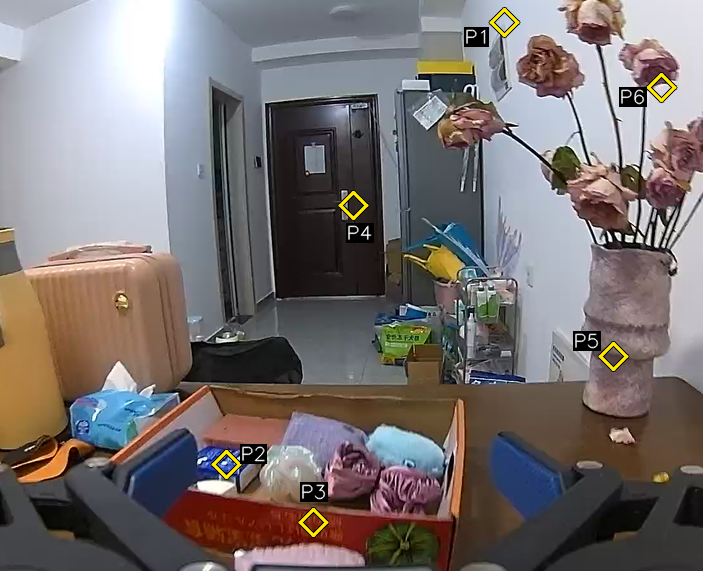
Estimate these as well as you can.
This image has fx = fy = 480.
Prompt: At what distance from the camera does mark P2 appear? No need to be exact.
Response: 48 cm.

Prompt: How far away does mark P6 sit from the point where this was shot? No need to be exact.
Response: 72 cm.

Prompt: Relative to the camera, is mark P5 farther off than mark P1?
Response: No.

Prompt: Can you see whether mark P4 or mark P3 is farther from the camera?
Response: Mark P4.

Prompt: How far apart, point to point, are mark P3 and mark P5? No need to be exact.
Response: 47 cm.

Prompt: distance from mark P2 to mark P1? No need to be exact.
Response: 226 cm.

